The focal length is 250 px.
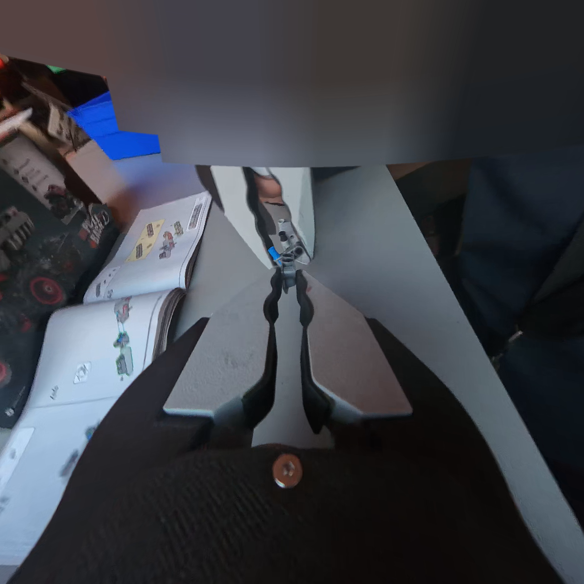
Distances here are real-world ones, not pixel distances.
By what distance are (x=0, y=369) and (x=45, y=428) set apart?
0.063 meters

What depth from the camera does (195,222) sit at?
0.337m

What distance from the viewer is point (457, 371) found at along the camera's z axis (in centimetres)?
15.9

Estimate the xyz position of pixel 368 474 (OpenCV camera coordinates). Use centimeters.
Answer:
(1.5, 3.6, 4.9)

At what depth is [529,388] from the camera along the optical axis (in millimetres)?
215

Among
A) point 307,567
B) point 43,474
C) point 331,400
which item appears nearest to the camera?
point 307,567

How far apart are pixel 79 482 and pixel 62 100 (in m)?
3.668

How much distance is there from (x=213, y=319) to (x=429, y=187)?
1.331 ft

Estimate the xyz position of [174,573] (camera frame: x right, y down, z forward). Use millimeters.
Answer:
(-18, 43, 38)

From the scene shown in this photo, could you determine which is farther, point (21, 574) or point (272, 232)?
point (272, 232)

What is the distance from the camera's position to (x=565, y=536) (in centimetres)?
10.9

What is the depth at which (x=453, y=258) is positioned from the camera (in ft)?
1.048

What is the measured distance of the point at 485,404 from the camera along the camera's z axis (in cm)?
14.5

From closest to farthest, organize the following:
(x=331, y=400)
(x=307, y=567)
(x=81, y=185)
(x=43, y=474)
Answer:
(x=307, y=567) < (x=331, y=400) < (x=43, y=474) < (x=81, y=185)

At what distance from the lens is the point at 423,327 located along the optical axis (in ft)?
0.593

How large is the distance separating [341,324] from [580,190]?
0.195m

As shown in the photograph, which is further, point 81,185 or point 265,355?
point 81,185

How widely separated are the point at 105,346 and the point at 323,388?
22.6 centimetres

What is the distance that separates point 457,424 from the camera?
6.2 cm

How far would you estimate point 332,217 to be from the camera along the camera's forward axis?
0.280 meters

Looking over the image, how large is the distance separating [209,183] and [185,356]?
164 millimetres

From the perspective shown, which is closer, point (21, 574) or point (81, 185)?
point (21, 574)

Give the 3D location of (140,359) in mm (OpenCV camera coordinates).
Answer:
(-122, 54, 200)
